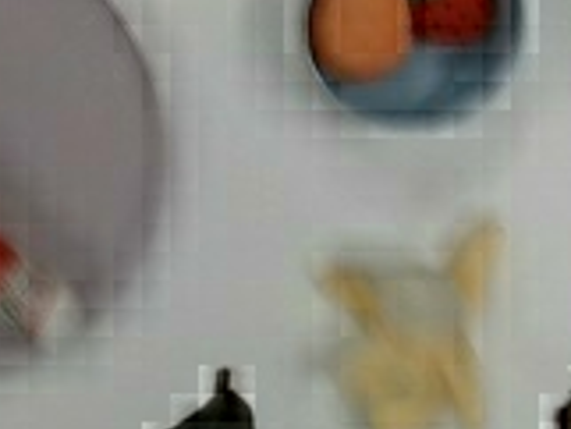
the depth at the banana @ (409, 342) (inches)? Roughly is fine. 24 inches
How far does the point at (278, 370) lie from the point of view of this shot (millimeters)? 599 millimeters
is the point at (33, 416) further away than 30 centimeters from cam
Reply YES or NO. YES
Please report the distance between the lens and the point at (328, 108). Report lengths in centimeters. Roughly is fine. 61 centimeters
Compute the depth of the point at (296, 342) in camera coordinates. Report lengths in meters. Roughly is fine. 0.60 meters
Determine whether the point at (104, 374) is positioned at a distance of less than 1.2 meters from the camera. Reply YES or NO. YES
